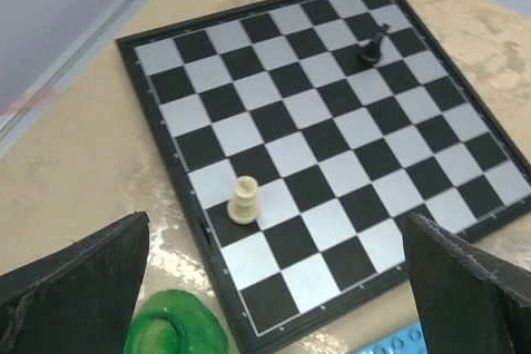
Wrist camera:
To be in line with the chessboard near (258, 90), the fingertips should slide 2.8 cm left.
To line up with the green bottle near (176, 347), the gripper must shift left.
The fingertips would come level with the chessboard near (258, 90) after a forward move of 23.5 cm.
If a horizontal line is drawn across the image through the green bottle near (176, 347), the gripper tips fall above it.
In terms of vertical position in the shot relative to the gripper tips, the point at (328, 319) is further down.
